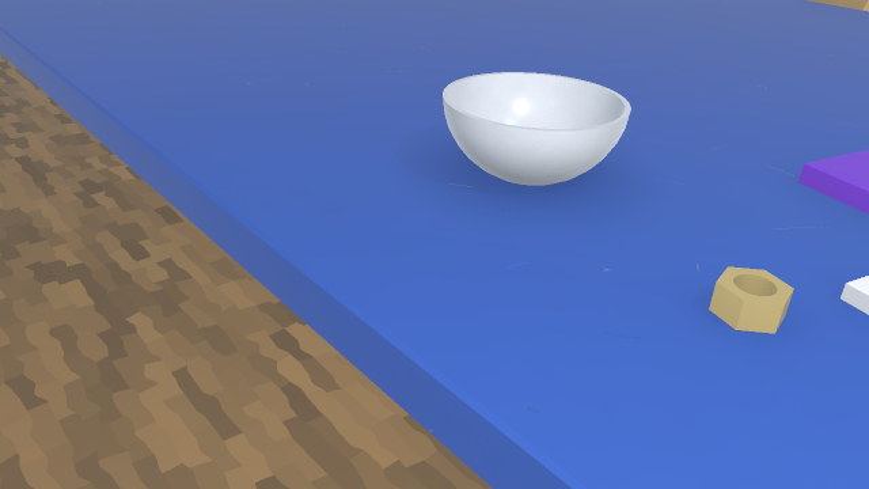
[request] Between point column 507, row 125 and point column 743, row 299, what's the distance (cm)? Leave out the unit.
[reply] 13.7
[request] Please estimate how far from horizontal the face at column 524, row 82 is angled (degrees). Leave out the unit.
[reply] 82
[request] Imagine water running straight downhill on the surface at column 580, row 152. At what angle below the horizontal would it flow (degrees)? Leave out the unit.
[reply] 70
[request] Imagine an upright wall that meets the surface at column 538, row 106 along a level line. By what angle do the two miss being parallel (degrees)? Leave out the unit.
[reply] 26
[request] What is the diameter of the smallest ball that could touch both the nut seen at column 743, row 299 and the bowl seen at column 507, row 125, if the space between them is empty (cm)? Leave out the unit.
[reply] 9.5
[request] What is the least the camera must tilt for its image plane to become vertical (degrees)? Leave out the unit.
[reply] 29
